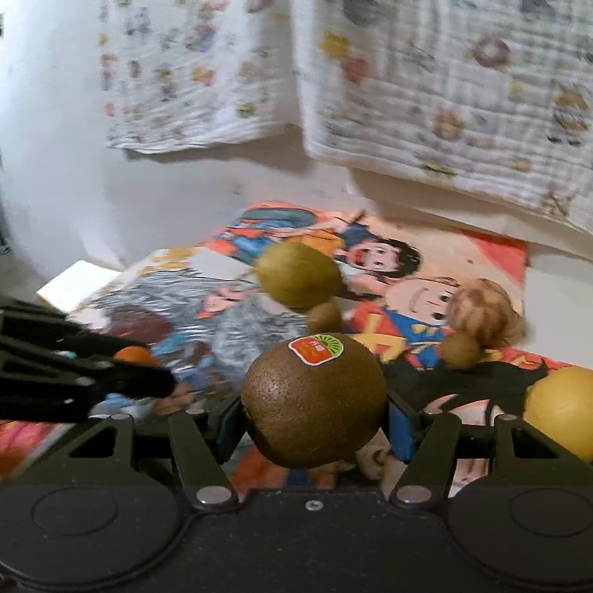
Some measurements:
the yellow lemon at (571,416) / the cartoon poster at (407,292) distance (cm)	18.7
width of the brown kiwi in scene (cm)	5.2
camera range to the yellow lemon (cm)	13.5
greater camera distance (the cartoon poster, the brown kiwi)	cartoon poster
